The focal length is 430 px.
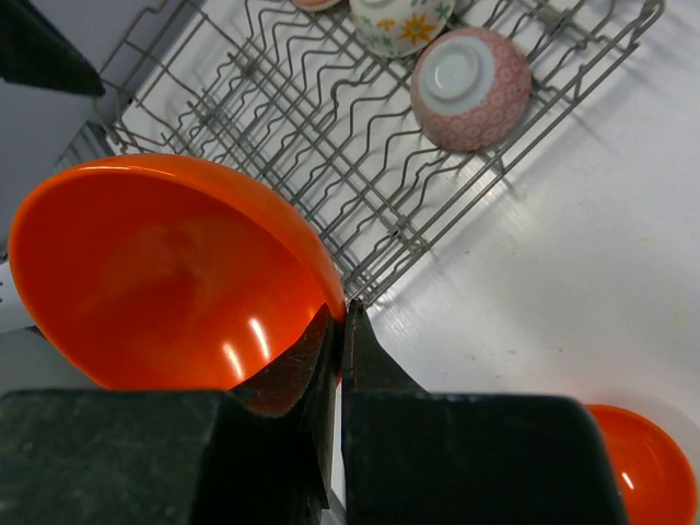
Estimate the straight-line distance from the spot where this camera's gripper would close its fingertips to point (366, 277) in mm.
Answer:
316

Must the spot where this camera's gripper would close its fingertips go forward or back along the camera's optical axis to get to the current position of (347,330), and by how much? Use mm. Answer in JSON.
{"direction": "back", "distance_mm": 34}

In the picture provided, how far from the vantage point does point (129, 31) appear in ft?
1.930

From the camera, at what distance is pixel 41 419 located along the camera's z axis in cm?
3.2

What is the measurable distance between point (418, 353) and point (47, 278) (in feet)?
1.146

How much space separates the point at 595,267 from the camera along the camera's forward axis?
381 millimetres

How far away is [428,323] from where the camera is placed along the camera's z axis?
437 mm

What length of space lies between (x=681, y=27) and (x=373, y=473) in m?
0.487

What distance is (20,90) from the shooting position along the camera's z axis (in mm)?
576

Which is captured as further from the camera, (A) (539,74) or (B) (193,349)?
(A) (539,74)

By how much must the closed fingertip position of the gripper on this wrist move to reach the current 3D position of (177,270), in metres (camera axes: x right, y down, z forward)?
(-0.070, -0.014, 0.029)

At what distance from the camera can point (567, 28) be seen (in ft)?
1.311

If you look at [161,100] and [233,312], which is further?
[161,100]

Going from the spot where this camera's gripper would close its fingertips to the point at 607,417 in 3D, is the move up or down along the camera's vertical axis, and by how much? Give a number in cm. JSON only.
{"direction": "down", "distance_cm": 10.4}

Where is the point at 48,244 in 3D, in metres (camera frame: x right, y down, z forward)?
(-0.101, -0.005, 0.139)

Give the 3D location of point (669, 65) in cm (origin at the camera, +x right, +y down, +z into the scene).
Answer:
(27.1, -17.0, 36.8)

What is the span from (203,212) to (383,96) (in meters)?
0.356

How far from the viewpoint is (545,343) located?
39.3 cm

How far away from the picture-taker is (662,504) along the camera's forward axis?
31.0 centimetres

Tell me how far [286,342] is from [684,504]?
313 mm

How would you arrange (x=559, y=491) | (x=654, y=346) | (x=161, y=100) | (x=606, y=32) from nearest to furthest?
(x=559, y=491) < (x=654, y=346) < (x=606, y=32) < (x=161, y=100)

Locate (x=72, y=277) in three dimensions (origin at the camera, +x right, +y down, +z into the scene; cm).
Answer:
(-10.4, 0.6, 15.4)

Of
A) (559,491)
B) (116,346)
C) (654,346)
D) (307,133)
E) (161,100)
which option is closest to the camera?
(559,491)

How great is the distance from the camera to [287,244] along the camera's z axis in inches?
4.57

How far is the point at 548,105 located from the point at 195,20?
19.19 inches

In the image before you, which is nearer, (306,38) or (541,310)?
(541,310)

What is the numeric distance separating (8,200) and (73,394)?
2.841ft
